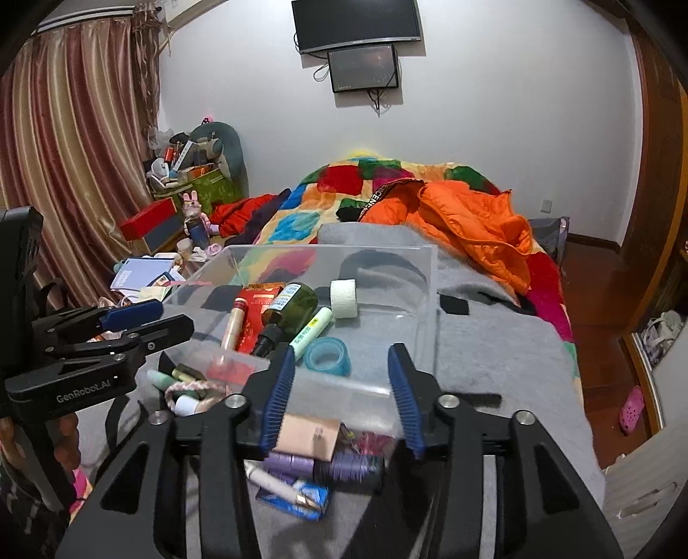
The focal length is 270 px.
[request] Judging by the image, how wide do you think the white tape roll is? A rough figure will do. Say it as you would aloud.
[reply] three centimetres
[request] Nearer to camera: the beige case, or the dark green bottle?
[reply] the beige case
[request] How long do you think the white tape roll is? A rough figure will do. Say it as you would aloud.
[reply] four centimetres
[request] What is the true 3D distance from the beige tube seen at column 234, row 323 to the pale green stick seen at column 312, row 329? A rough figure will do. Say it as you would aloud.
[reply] nine centimetres
